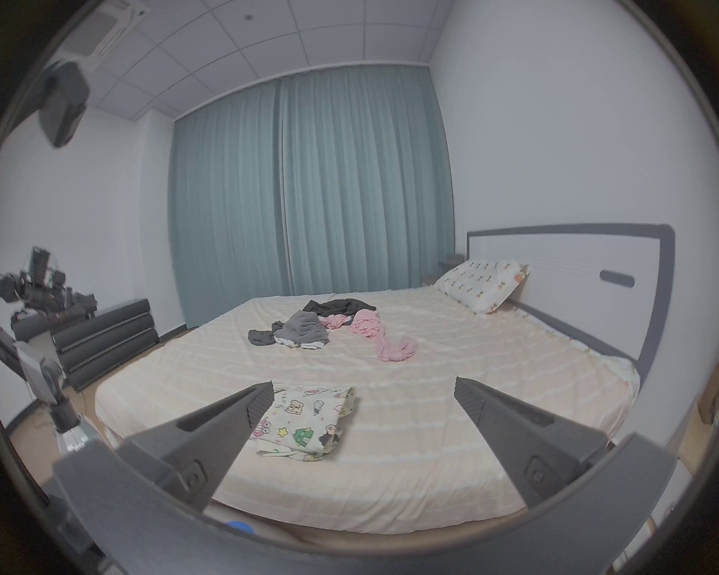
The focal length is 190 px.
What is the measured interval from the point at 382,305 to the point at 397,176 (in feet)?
4.215

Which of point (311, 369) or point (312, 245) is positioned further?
point (312, 245)

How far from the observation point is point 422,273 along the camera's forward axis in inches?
76.16

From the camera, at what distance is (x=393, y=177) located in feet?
5.522

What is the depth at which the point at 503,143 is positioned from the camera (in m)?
0.852

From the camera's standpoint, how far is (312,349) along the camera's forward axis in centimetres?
72.4

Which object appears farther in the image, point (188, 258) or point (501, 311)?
point (188, 258)

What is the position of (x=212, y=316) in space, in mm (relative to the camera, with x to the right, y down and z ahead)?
(-1842, 358, 2068)

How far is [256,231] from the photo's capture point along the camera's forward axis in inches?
71.28

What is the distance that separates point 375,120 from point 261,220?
1.527 m

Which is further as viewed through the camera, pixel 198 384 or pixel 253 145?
pixel 253 145

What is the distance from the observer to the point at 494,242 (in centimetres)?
112.3

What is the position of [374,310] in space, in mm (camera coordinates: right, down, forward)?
(83, 118, 1032)

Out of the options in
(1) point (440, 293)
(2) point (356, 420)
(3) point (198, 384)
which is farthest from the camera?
(1) point (440, 293)

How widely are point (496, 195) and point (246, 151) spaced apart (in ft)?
7.691

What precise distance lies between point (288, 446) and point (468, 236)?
5.830 feet

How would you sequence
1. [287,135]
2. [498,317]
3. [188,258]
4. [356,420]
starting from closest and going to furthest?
[356,420] → [498,317] → [287,135] → [188,258]

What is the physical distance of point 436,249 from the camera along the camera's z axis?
6.142ft

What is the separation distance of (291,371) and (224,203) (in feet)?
6.788

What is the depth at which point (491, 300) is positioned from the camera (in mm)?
884

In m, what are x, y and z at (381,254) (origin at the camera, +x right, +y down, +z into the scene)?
(0.216, -0.326, 1.852)

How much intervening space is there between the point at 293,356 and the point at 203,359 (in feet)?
1.328

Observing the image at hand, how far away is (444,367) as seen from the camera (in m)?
0.545
